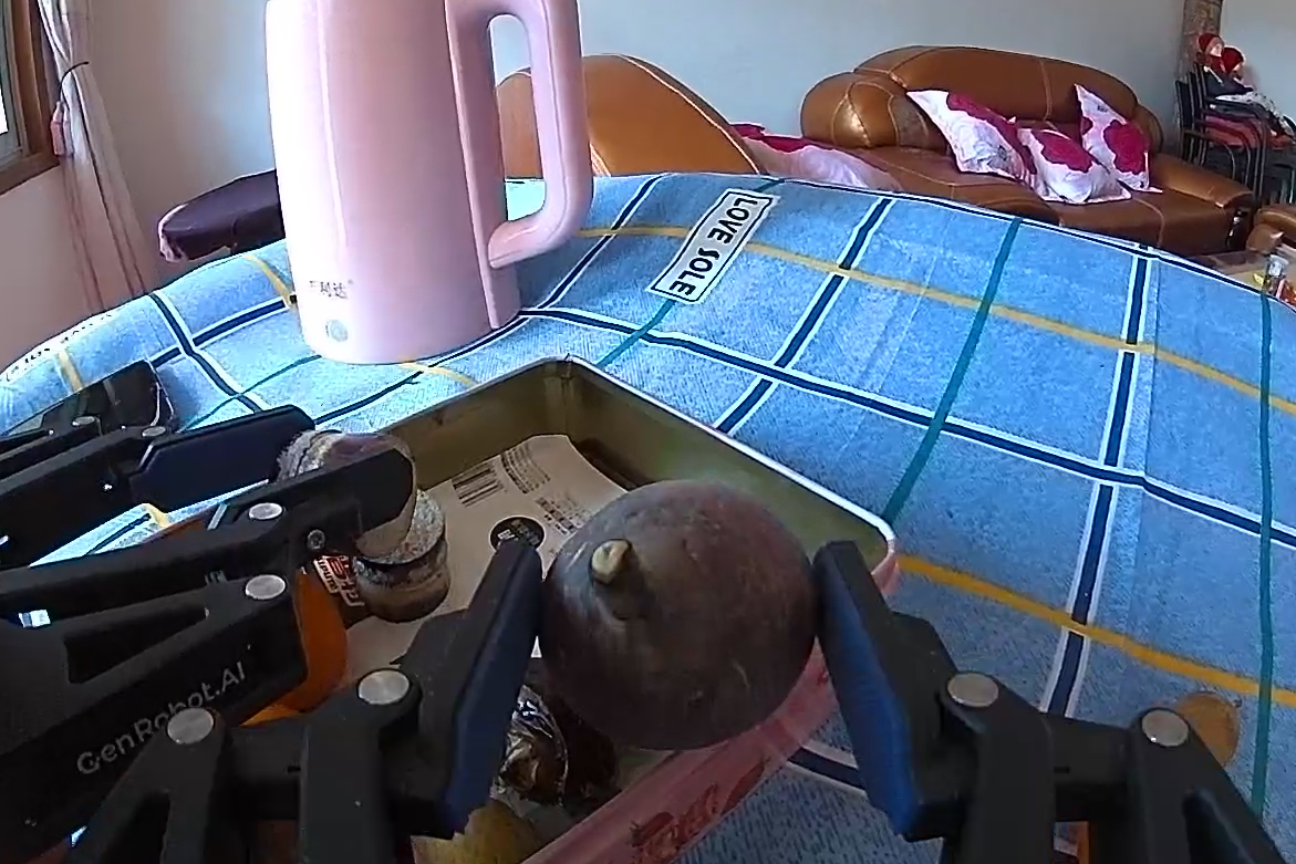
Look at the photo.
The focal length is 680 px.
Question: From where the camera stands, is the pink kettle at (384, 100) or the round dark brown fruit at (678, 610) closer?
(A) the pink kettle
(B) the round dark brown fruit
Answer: B

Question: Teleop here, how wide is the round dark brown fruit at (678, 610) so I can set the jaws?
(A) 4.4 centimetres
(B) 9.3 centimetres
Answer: A

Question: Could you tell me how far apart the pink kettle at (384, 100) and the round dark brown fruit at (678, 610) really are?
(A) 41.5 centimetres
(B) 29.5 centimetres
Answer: B

